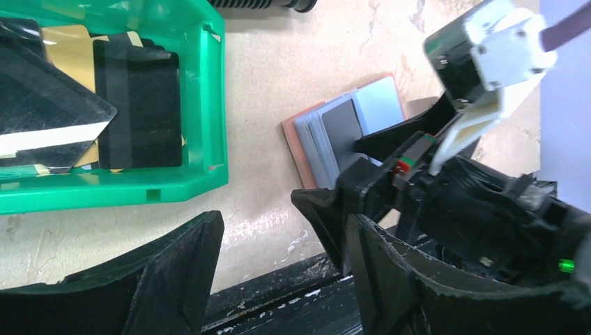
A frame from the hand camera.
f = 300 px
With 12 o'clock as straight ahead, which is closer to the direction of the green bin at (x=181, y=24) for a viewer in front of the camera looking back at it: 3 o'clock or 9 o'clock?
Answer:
3 o'clock
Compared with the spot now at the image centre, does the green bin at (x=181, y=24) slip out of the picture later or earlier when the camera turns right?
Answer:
earlier
